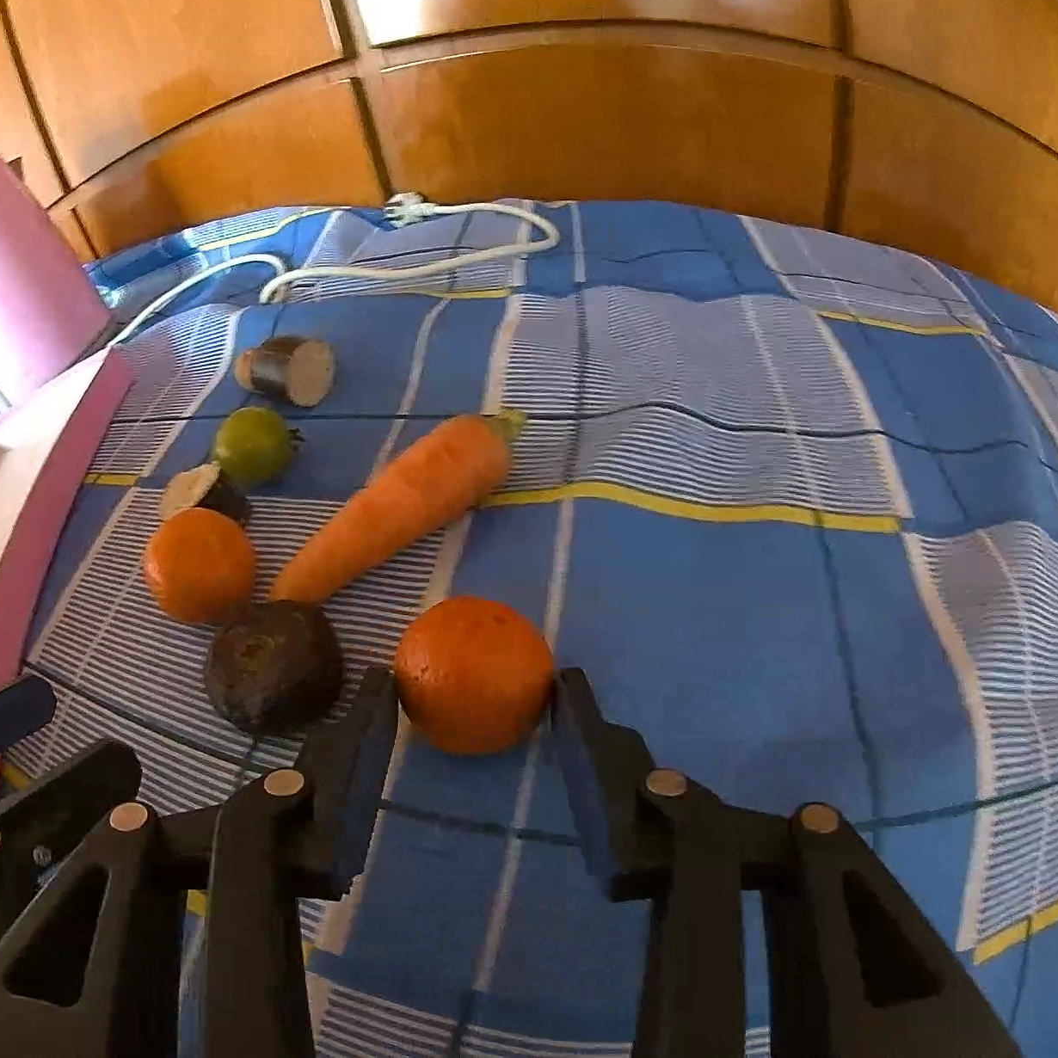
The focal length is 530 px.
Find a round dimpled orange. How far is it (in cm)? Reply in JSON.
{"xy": [474, 673], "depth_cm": 10.9}
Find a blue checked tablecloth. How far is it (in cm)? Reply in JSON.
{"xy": [786, 594], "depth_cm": 14.3}
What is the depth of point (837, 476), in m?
0.17
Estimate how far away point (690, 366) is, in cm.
21.5
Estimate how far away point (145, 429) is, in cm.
25.9
